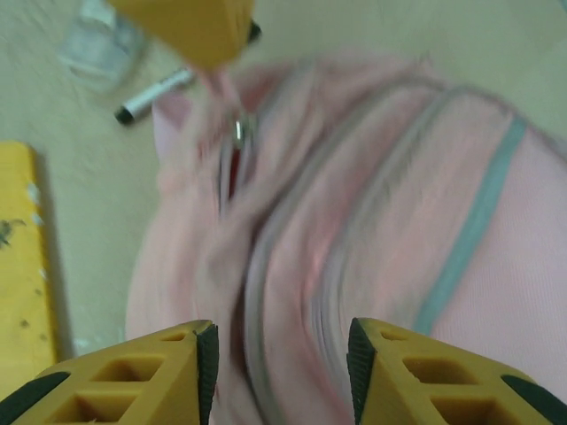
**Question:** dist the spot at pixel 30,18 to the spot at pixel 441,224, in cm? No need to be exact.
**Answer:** My estimate is 31 cm.

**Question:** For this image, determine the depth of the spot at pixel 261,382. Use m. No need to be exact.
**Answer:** It's roughly 0.15 m from the lens.

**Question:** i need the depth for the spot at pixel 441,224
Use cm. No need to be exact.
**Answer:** 18 cm from the camera.

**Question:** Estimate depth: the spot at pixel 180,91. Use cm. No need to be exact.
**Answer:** Roughly 26 cm from the viewpoint.

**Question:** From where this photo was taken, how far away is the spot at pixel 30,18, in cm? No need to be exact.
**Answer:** 25 cm from the camera.

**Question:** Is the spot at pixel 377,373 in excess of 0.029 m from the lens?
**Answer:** Yes

